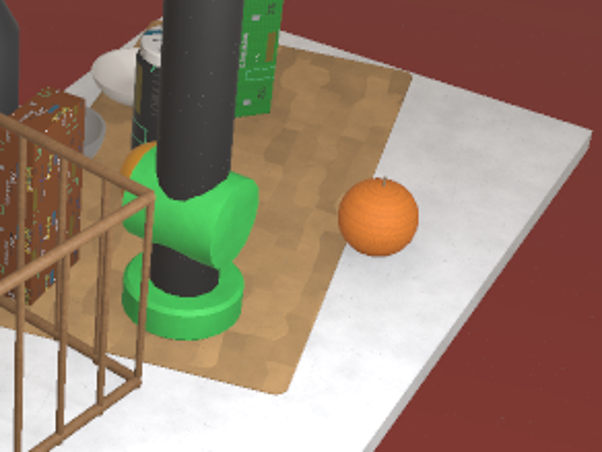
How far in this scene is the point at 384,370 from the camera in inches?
58.85

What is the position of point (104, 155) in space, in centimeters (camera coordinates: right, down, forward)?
(-20.8, -7.4, 173.8)

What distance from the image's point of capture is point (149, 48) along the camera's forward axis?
165.8 cm

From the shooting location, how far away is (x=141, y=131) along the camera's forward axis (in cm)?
170.5

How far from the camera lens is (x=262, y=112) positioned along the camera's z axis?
1845 millimetres

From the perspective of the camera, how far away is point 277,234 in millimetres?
1653

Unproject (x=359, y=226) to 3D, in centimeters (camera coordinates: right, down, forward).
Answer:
(5.7, 0.0, 159.9)

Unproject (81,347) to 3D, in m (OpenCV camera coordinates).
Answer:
(-0.195, 0.108, 1.454)

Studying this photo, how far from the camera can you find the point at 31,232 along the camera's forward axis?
4.800ft

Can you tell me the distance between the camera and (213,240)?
4.683ft

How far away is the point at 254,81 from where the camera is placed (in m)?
1.816

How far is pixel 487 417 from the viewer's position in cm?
272.8
